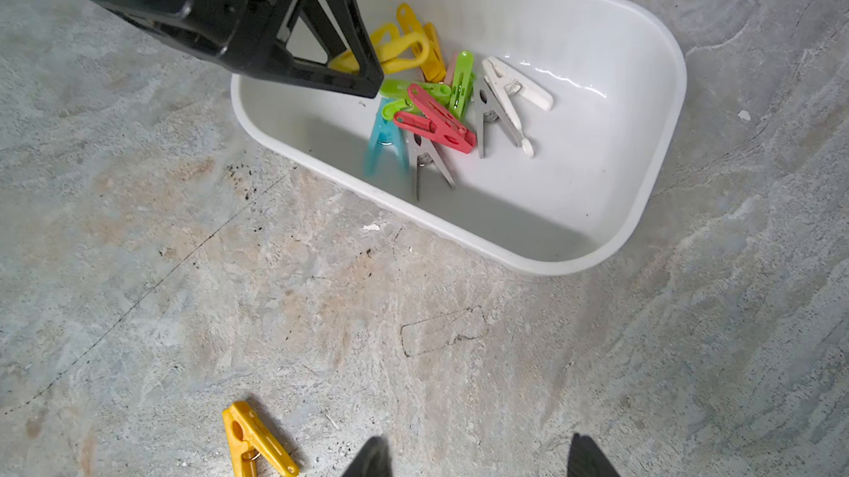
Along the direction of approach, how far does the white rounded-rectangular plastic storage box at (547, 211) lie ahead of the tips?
18.0 centimeters

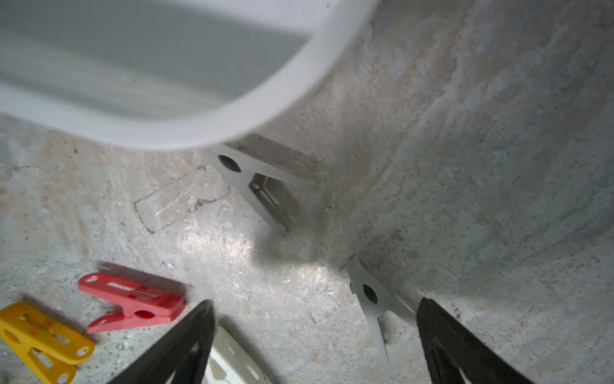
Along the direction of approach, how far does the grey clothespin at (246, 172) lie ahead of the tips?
3.8 centimeters

